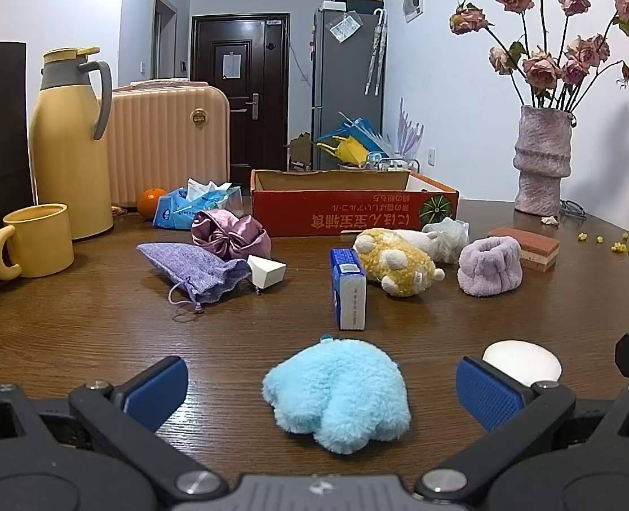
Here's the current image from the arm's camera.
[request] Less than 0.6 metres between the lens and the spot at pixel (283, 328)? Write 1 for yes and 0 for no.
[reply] 1
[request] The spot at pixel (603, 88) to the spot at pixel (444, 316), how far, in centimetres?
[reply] roughly 86.3 centimetres
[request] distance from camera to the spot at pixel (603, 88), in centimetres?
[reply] Its depth is about 80.9 centimetres.
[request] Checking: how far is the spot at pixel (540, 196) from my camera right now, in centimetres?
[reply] The depth is 83.1 centimetres.
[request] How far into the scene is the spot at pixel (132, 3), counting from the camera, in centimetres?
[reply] It's about 261.7 centimetres away.
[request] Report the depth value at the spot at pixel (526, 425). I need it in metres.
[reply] I'd say 0.074 metres.
